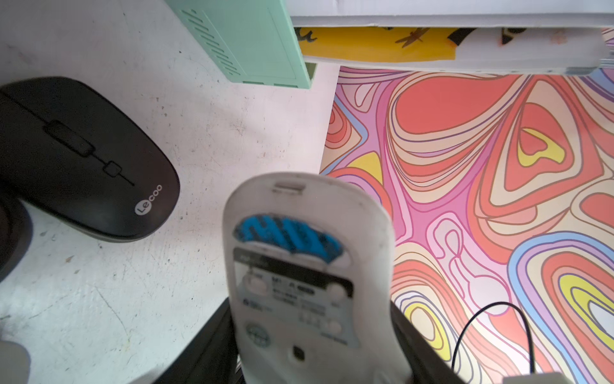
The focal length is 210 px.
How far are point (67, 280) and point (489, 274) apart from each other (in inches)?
29.05

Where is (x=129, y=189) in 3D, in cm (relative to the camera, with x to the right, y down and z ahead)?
(-10.3, 0.0, 12.3)

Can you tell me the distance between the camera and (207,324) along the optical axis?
77mm

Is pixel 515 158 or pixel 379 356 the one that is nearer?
pixel 379 356

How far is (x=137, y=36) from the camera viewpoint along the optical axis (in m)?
0.14

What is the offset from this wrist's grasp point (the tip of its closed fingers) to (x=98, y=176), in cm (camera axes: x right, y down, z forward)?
(-11.0, -5.7, 1.7)

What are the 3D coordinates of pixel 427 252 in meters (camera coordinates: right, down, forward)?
(0.320, 0.161, 0.579)

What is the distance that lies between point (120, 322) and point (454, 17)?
0.989 feet

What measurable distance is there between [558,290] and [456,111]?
469mm

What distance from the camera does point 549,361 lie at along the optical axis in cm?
49.0

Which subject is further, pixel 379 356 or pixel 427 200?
pixel 427 200

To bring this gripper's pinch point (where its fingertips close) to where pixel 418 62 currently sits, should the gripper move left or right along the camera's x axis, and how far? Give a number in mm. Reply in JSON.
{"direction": "right", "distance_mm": 77}

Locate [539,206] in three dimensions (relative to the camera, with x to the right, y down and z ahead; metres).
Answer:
(0.562, 0.040, 0.521)

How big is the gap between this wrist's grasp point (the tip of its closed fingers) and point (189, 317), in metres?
0.20

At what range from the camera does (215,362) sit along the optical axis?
0.231 ft

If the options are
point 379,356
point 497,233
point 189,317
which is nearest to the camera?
point 379,356

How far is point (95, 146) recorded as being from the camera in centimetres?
11.1

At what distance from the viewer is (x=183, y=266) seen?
20.8 cm

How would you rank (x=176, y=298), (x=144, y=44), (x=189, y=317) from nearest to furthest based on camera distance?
(x=144, y=44), (x=176, y=298), (x=189, y=317)

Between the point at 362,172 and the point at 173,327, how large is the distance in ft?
1.82

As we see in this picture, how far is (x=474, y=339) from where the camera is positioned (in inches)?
21.13

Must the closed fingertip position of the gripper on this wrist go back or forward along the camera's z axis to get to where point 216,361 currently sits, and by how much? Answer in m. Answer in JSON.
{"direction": "back", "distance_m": 0.024}

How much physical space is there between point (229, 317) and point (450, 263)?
0.64m

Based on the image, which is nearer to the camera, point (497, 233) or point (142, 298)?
point (142, 298)

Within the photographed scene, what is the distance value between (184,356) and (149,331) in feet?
0.56

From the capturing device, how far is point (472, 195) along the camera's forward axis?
56.0cm

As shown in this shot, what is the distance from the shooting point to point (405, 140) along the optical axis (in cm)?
61.9
